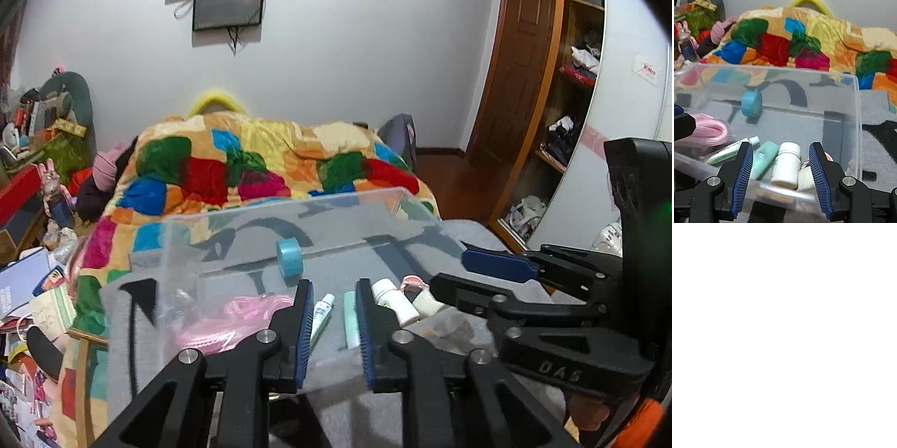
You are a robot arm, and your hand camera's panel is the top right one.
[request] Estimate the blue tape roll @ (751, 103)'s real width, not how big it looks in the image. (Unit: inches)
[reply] 1.3 in
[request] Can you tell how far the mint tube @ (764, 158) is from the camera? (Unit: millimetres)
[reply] 199 mm
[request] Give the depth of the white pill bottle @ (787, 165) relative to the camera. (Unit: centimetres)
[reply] 17.8 cm
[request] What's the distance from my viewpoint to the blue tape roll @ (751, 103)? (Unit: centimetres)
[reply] 24.6 cm
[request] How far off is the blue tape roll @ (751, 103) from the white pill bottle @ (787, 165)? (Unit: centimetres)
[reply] 10.5 cm
